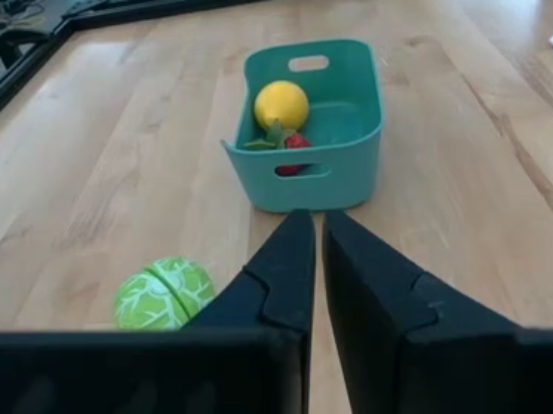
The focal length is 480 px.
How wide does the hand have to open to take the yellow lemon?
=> 43 millimeters
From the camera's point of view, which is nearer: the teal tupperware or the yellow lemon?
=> the teal tupperware
